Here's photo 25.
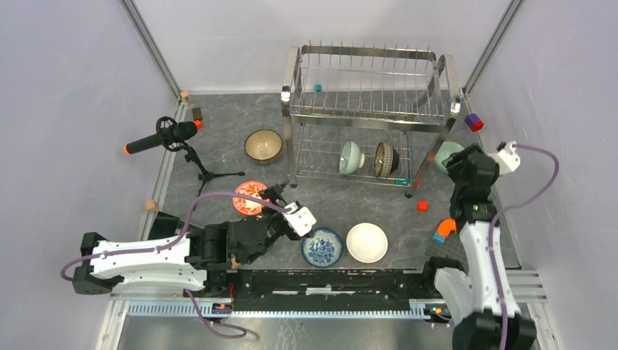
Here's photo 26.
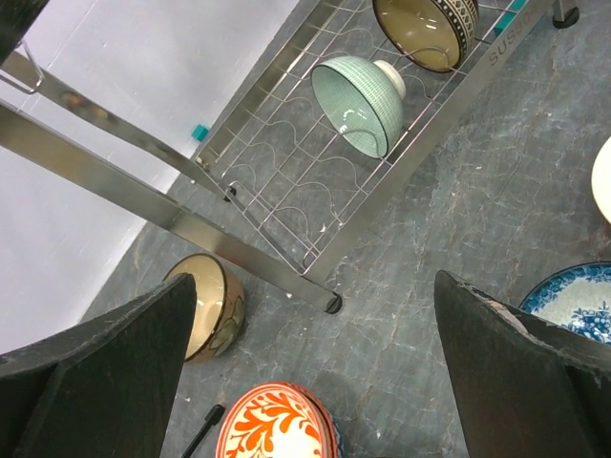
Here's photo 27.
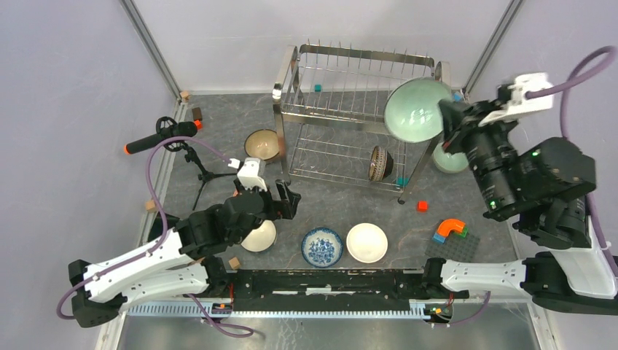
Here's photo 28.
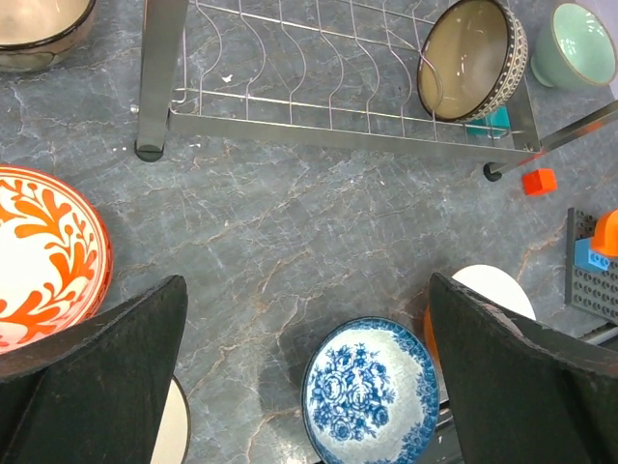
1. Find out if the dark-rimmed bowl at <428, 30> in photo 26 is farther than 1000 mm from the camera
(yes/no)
No.
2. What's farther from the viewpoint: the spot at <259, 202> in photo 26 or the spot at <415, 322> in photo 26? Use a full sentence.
From the camera's viewpoint, the farther of the spot at <259, 202> in photo 26 and the spot at <415, 322> in photo 26 is the spot at <259, 202> in photo 26.
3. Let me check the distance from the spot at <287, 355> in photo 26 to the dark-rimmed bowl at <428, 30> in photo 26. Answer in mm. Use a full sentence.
The distance from the spot at <287, 355> in photo 26 to the dark-rimmed bowl at <428, 30> in photo 26 is 372 mm.
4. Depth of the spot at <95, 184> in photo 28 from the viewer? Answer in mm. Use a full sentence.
The depth of the spot at <95, 184> in photo 28 is 330 mm.
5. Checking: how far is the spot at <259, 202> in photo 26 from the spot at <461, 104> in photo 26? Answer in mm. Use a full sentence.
The distance separating the spot at <259, 202> in photo 26 and the spot at <461, 104> in photo 26 is roughly 300 mm.
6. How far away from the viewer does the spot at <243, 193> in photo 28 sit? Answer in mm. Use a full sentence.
The spot at <243, 193> in photo 28 is at a depth of 374 mm.
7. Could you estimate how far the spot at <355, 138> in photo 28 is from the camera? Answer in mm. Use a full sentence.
The estimated depth of the spot at <355, 138> in photo 28 from the camera is 347 mm.
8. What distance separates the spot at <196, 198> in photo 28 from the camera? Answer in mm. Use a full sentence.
The spot at <196, 198> in photo 28 appears at a camera distance of 358 mm.
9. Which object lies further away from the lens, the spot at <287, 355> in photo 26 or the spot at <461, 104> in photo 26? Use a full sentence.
Of the pair the spot at <287, 355> in photo 26 and the spot at <461, 104> in photo 26, the one farther out is the spot at <287, 355> in photo 26.
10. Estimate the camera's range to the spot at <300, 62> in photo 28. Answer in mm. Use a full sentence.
The camera is separated from the spot at <300, 62> in photo 28 by 430 mm.
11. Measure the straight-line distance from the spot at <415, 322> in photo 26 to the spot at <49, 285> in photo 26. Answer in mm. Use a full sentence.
distance from the spot at <415, 322> in photo 26 to the spot at <49, 285> in photo 26 is roughly 630 mm
